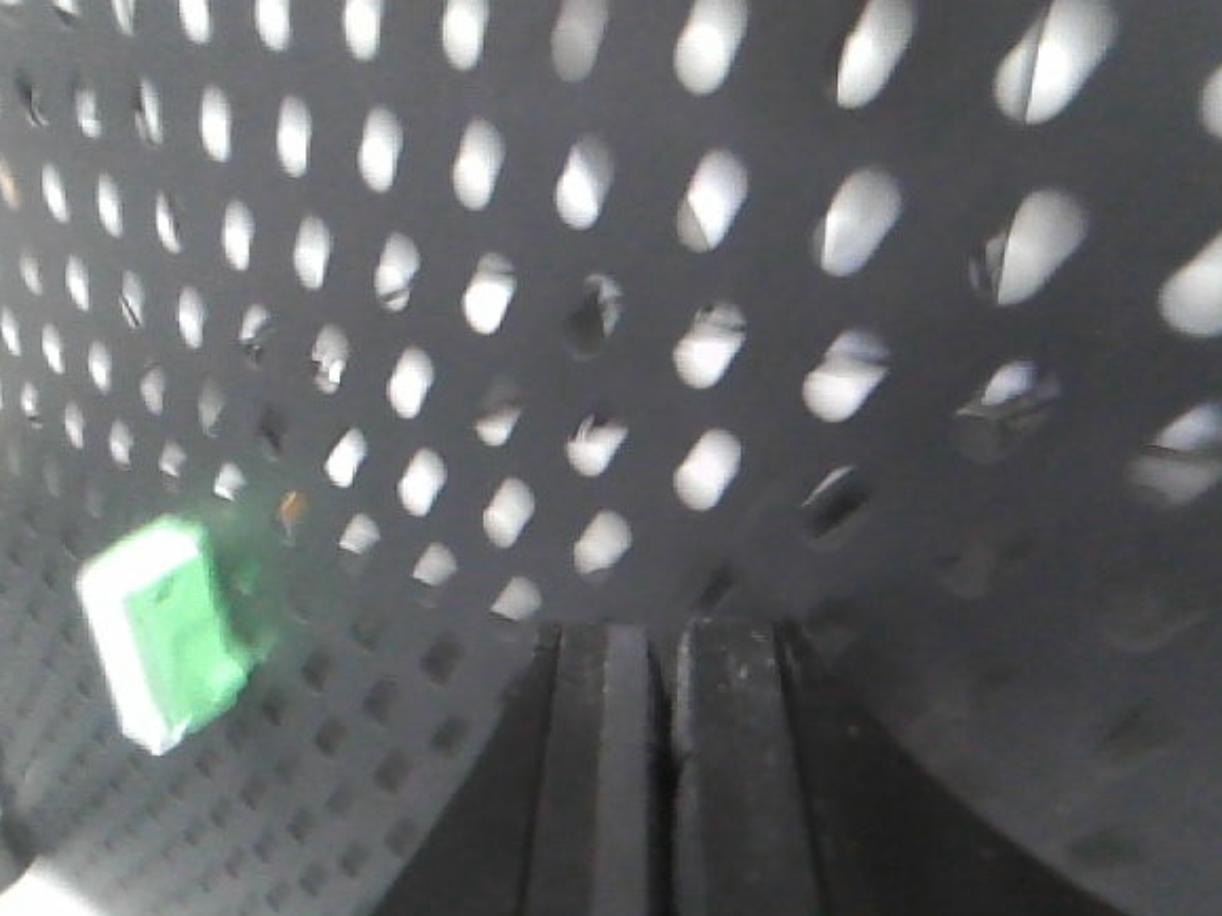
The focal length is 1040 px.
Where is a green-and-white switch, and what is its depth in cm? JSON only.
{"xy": [172, 630], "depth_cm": 18.3}
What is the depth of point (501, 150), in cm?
12.6
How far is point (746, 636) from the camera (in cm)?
10.8
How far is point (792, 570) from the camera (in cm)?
13.0
